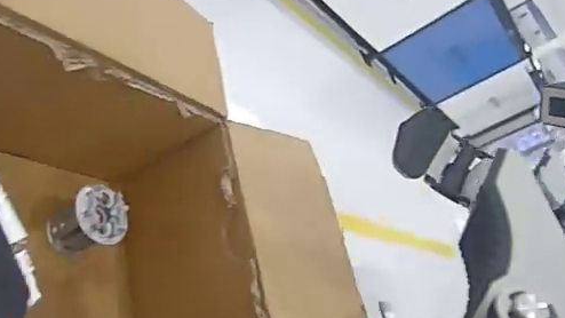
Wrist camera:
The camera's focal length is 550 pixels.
1. To set a sponge in the same half of the image as the cylinder @ (94, 219), should the robot put it in the right or left half?
Left.
2. Scanning the photo from its right edge to its left, does the centre come after or before the box @ (58, 60)?
Before.
